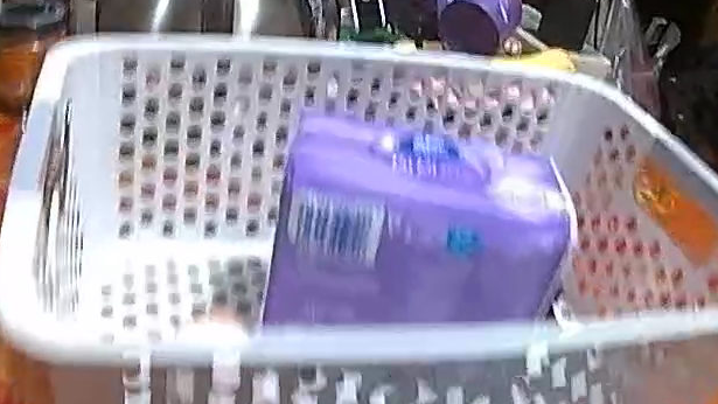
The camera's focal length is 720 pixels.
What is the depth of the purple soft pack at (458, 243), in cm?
28.9
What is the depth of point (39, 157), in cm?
22.4
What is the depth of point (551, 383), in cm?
21.5
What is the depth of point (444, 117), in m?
0.385
